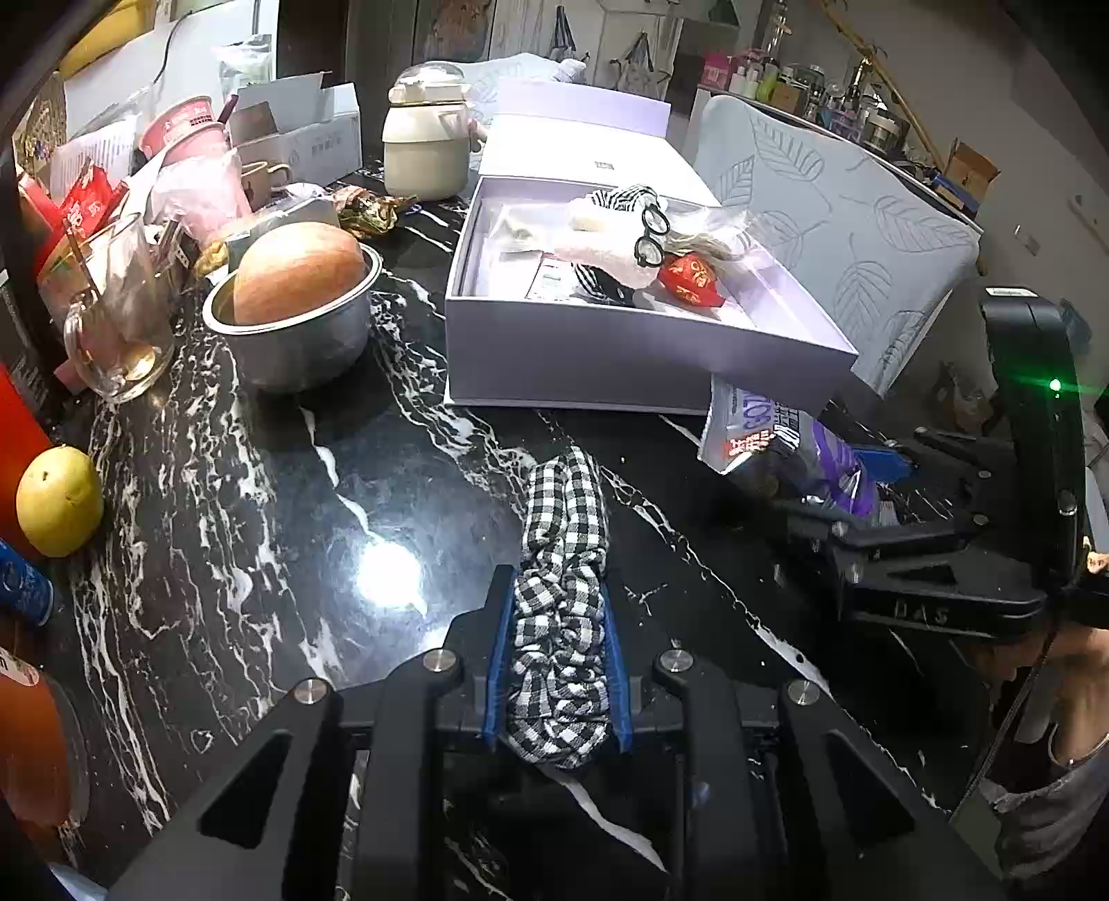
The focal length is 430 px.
Ranking the checked scrunchie @ (562, 590) and the black marble table @ (276, 520) by distance from the camera, which comes out farther? Tell me briefly.
=> The black marble table is deeper.
What's the actual width across the checked scrunchie @ (562, 590)? Tell me briefly.
=> 0.023 m
Where along the depth axis is the steel bowl @ (297, 340), counting from the camera? Tell me briefly.
=> Roughly 0.158 m from the viewpoint.
